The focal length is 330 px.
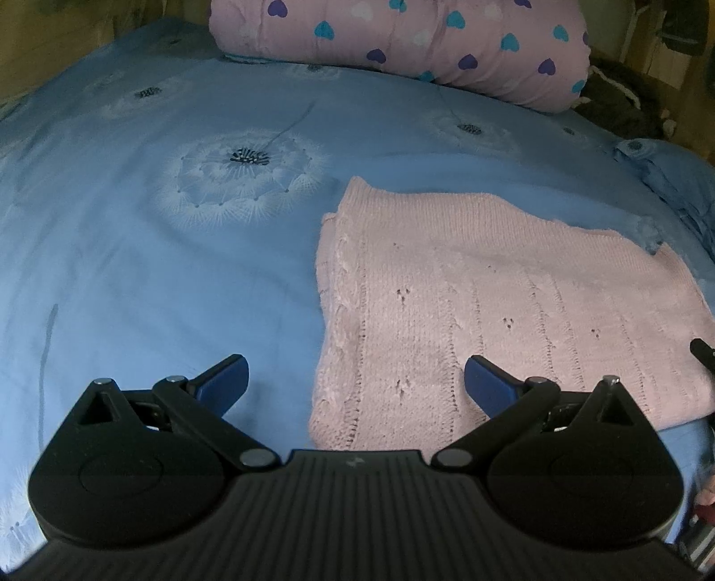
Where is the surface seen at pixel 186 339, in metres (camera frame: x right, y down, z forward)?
(-0.105, 0.035, 0.184)

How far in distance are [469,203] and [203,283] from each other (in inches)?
9.09

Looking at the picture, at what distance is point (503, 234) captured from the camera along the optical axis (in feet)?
0.903

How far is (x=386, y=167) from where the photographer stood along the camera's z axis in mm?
332

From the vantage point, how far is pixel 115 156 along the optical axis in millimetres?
310

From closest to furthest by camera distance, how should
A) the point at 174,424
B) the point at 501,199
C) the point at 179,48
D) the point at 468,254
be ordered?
the point at 174,424 → the point at 468,254 → the point at 501,199 → the point at 179,48

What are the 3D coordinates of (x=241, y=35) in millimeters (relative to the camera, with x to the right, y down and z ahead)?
(-243, -517, 530)

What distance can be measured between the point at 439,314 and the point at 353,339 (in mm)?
51

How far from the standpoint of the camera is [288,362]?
0.603 feet

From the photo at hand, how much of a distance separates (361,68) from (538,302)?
24.59 inches

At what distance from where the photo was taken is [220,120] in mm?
384

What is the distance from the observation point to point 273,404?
167 mm

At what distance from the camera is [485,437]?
6.7 cm

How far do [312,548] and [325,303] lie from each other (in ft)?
0.556

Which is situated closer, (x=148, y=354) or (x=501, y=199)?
(x=148, y=354)

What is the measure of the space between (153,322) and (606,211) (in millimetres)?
515

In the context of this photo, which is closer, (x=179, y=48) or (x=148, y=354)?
(x=148, y=354)

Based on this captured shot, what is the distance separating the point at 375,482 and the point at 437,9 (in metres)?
0.722

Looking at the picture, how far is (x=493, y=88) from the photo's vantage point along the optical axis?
1.975 ft

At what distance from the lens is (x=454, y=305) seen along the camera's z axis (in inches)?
7.33

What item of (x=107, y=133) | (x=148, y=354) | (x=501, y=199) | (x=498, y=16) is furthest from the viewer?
(x=498, y=16)

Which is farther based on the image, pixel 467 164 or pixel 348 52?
pixel 348 52

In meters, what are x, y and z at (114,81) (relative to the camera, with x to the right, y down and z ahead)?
(-0.589, -0.484, 0.533)
